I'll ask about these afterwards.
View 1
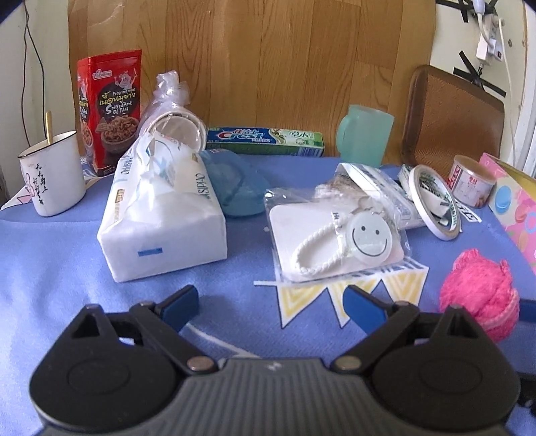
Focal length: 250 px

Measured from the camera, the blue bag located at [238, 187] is 233 mm away.
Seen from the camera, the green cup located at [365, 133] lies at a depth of 366 mm.
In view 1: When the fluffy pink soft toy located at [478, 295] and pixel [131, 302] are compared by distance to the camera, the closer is the fluffy pink soft toy located at [478, 295].
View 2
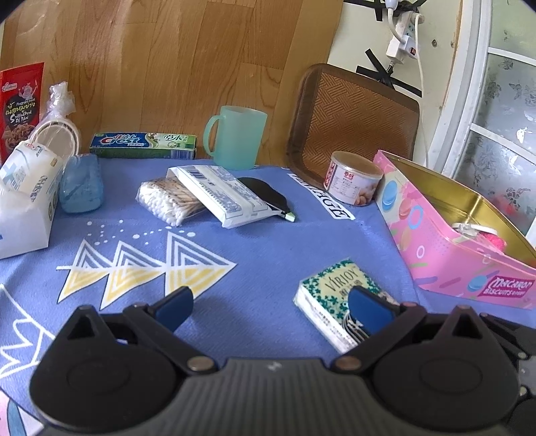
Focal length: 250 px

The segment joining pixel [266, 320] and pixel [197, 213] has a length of 139 mm.
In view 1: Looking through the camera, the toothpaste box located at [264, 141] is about 396 mm away.
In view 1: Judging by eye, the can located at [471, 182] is 293 mm from the camera.
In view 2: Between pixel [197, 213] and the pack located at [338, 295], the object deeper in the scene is pixel [197, 213].
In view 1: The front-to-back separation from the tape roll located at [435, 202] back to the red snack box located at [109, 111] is 35 mm.
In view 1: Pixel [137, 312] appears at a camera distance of 84 mm.
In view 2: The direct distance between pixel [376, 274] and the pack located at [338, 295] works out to 80 mm.
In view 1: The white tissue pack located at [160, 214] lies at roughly 141 mm from the camera.
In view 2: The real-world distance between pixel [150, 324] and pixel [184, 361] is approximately 25 mm.
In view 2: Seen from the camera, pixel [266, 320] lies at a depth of 159 mm.
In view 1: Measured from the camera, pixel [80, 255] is 168 mm away.
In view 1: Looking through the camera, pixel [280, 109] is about 434 mm away.
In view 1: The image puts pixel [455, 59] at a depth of 353 mm.
